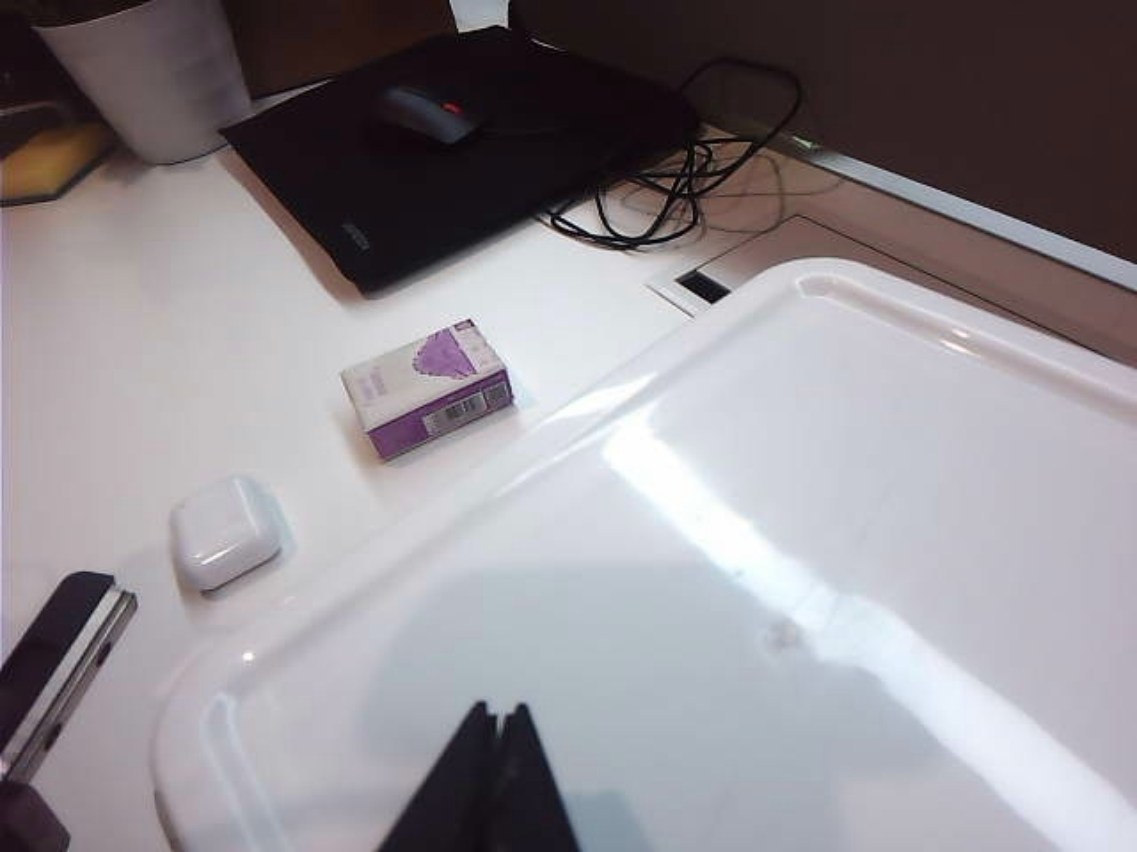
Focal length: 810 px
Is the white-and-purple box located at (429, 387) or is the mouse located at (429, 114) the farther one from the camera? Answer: the mouse
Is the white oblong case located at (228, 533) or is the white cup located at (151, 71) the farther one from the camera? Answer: the white cup
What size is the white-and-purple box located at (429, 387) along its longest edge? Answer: around 7.5 centimeters
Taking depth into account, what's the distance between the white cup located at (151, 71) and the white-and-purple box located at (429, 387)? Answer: around 52.8 centimeters
